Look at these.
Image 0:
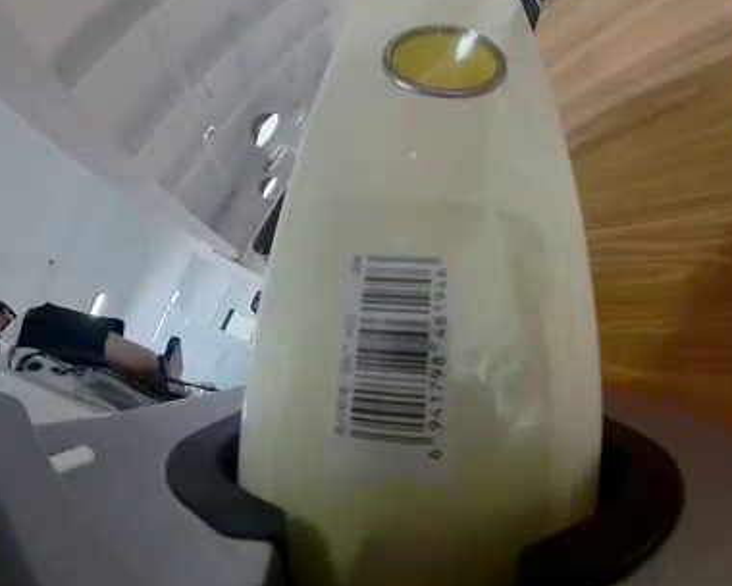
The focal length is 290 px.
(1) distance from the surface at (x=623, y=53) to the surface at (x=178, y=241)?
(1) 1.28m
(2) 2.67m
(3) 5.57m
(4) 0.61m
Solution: 3
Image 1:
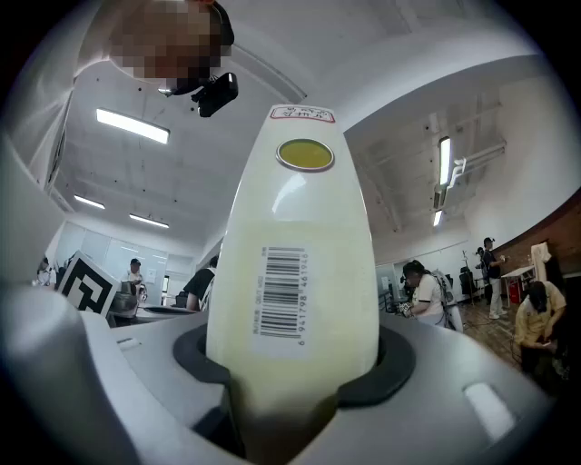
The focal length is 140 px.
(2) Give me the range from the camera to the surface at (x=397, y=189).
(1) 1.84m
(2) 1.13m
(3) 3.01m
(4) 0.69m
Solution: 3
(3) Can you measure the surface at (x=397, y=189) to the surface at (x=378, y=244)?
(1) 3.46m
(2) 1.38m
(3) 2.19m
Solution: 1
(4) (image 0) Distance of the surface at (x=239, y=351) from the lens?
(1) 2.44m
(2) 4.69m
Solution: 2
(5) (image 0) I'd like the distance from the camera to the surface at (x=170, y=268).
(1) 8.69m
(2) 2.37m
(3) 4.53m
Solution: 3
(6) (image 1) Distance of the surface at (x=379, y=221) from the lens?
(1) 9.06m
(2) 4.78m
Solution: 2
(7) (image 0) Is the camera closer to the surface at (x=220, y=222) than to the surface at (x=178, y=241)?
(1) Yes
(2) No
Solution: 2
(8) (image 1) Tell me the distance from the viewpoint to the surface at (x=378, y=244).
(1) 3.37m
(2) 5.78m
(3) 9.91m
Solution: 2
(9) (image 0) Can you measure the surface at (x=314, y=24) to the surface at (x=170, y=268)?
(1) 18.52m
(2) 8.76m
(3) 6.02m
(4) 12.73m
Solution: 3
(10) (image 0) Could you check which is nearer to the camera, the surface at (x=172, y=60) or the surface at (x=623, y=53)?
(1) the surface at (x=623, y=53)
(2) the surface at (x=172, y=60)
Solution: 1
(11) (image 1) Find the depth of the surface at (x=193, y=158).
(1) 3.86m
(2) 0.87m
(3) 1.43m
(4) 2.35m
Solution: 4
